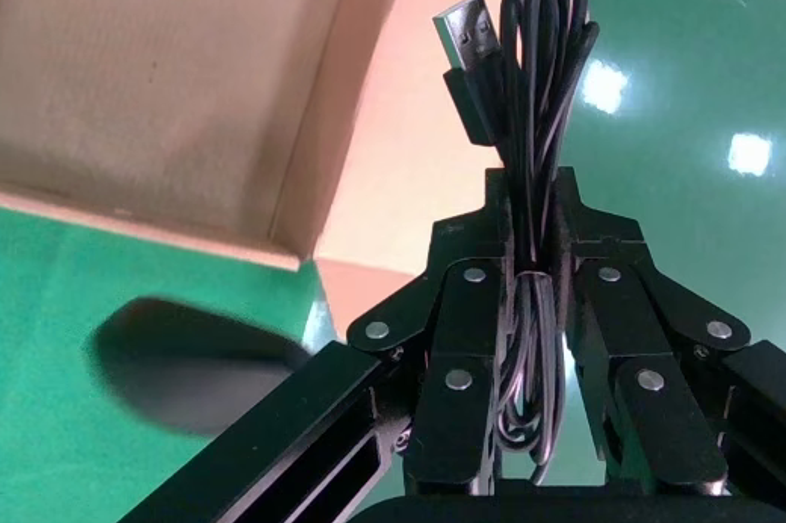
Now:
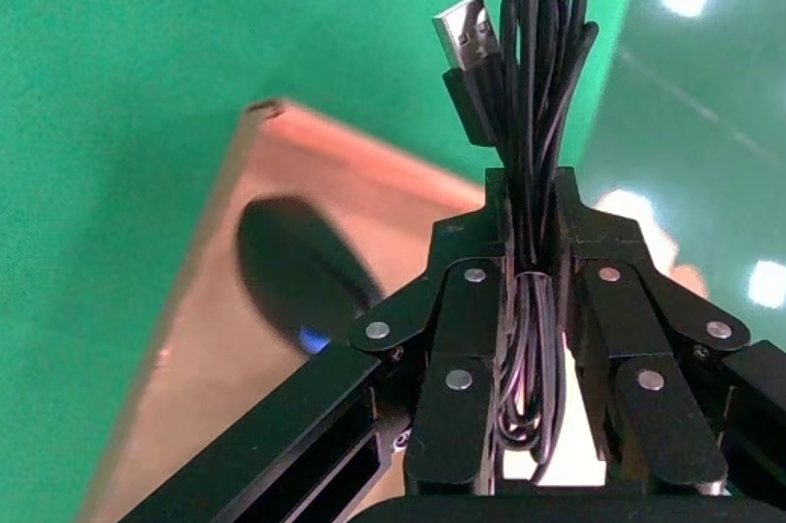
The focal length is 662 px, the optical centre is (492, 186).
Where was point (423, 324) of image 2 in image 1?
on the gripper
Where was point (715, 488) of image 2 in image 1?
on the gripper
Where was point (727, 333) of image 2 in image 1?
on the gripper
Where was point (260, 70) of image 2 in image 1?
out of view
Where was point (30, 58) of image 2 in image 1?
out of view
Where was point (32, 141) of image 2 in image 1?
out of view
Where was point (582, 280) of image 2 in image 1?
on the gripper
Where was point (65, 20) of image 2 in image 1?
out of view
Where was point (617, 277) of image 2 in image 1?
on the gripper
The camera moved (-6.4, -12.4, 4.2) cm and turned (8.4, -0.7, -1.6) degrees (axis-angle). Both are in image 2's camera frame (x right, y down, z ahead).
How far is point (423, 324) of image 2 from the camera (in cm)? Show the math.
In image 1: it moves with the camera, so can't triangulate
Estimated depth ≈ 10.4 cm
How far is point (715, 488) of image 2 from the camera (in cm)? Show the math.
In image 1: it moves with the camera, so can't triangulate
Estimated depth ≈ 7.2 cm
